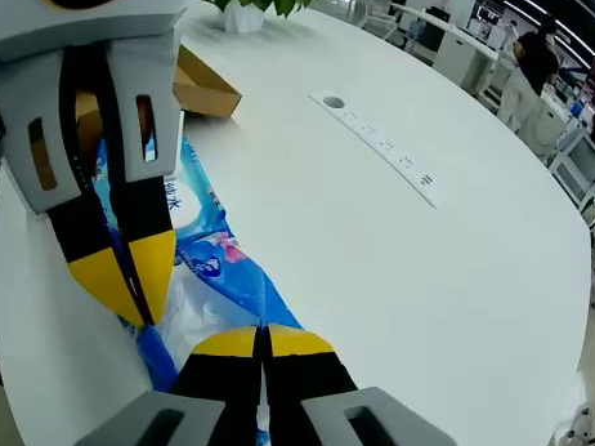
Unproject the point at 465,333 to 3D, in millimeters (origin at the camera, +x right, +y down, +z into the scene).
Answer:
(194, 126, 247)

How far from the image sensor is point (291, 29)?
2.312 feet

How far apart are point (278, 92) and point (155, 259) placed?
0.423 m

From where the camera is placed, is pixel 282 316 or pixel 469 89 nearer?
pixel 282 316

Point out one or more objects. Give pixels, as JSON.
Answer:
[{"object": "blue tissue pack", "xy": [187, 240]}]

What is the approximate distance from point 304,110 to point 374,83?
0.240 meters

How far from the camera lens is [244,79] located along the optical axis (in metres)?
0.455

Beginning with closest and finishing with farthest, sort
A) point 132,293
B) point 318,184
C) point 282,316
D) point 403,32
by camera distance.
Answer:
point 132,293 → point 282,316 → point 318,184 → point 403,32

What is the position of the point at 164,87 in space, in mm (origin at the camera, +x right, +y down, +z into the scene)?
(-51, -53, 87)

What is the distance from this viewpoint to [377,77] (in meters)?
0.563

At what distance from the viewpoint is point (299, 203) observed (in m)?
0.306

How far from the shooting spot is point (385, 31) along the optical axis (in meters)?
2.120

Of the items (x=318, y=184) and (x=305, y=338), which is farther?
(x=318, y=184)

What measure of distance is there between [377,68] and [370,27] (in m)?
2.301

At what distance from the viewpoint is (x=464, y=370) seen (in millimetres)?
222

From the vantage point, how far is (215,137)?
0.346 metres

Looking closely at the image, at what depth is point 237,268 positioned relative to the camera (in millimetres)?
156

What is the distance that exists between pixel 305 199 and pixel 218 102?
0.563 ft
